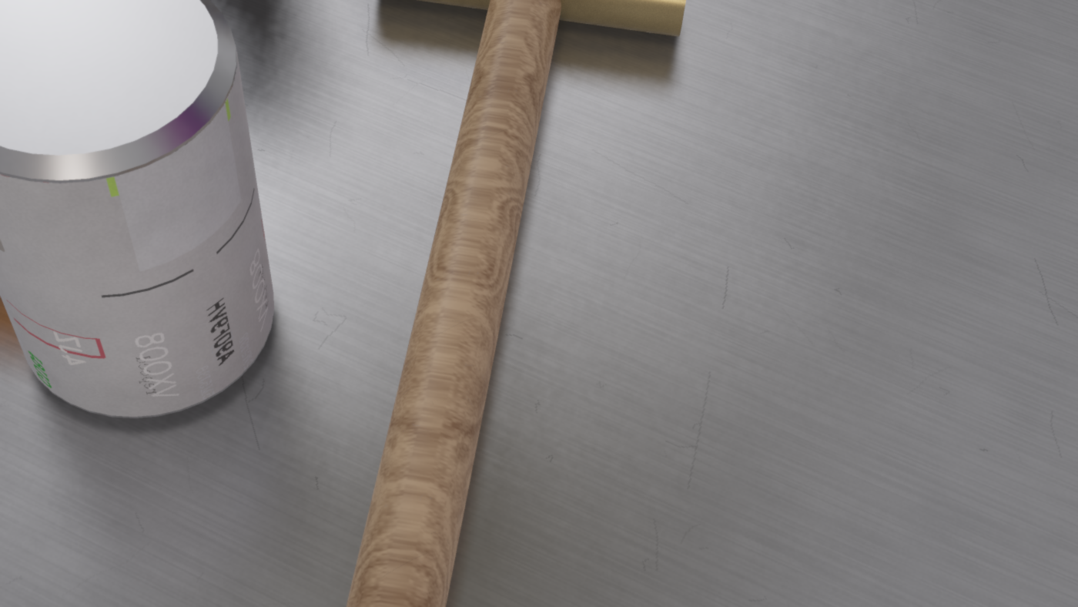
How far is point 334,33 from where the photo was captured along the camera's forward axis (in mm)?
514

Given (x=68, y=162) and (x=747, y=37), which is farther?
(x=747, y=37)

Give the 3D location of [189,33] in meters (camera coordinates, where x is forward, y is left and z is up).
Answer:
(0.354, 0.085, 0.066)

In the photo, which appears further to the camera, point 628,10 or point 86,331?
point 628,10

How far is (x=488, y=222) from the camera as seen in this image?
17.11 inches

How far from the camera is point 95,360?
15.29 inches

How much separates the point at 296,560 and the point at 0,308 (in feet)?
0.411

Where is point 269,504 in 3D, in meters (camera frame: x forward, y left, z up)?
(0.402, 0.075, -0.055)

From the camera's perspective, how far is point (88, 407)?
1.345 ft

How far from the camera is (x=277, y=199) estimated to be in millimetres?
467

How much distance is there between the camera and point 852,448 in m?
0.424

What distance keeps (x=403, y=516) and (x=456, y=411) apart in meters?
0.036

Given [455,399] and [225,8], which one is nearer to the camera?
[455,399]

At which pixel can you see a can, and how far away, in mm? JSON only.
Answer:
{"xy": [129, 203], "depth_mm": 341}

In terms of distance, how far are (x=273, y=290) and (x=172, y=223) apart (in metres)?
0.094

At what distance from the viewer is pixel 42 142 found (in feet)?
1.085

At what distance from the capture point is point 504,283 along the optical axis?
0.432 metres

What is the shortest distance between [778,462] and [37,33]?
0.231m
